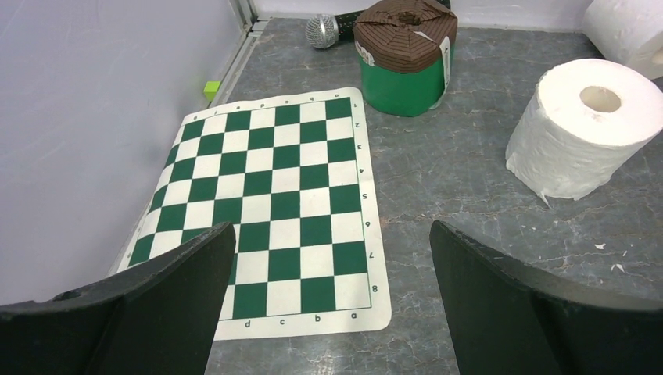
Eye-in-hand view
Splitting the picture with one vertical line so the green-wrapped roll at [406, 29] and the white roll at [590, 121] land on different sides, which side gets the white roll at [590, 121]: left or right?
right
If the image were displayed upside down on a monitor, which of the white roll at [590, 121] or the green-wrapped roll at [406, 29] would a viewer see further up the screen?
the white roll
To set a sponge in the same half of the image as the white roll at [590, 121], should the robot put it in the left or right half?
right
